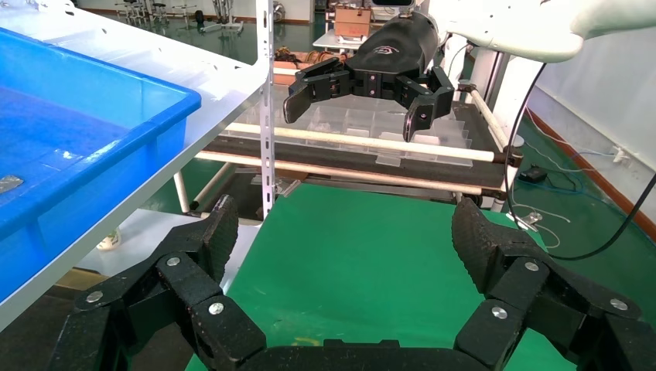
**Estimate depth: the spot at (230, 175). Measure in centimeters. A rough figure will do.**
168 cm

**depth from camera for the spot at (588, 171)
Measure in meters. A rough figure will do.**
2.53 m

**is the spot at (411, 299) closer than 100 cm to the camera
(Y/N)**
Y

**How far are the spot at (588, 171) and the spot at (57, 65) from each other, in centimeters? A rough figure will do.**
313 cm

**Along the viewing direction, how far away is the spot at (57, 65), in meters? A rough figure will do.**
0.37 m

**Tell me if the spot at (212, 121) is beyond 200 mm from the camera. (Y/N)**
Y

